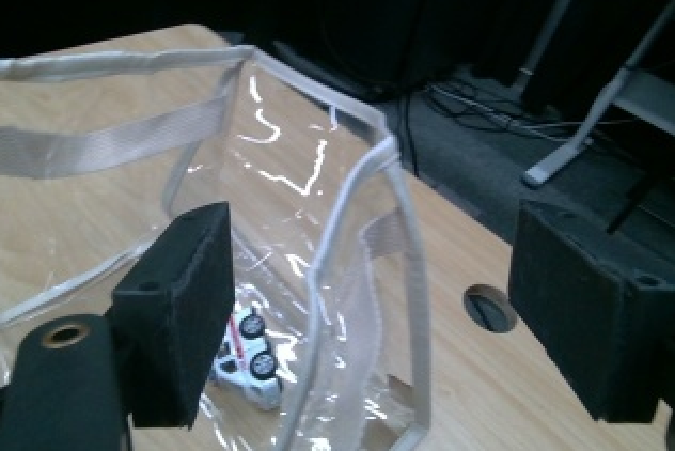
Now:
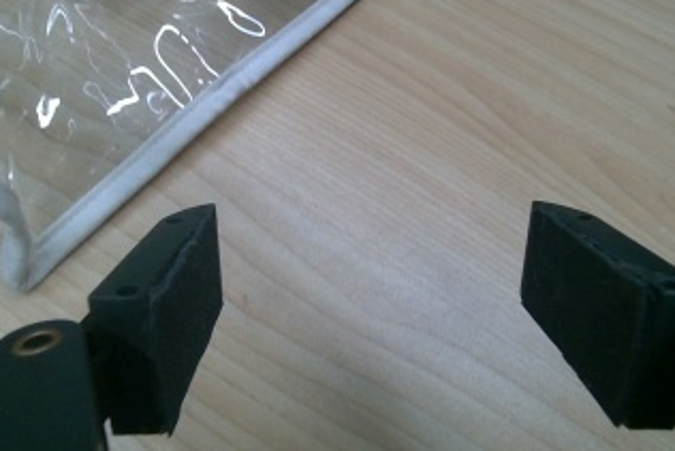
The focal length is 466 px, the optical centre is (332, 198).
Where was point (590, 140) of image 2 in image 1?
out of view
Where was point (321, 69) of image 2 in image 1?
out of view
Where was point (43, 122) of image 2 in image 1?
out of view
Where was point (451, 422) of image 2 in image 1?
out of view
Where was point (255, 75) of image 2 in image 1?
out of view
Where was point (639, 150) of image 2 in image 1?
out of view
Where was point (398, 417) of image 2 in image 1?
out of view
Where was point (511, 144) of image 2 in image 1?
out of view
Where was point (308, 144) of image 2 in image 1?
out of view
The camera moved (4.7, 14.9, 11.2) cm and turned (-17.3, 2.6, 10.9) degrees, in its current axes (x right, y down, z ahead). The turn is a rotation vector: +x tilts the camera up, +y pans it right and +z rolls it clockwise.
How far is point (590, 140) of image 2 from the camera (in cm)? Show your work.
Same point in image 1: out of view, so can't triangulate
Estimated depth: about 20.2 cm
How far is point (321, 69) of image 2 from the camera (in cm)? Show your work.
Same point in image 1: out of view, so can't triangulate
Estimated depth: about 20.4 cm
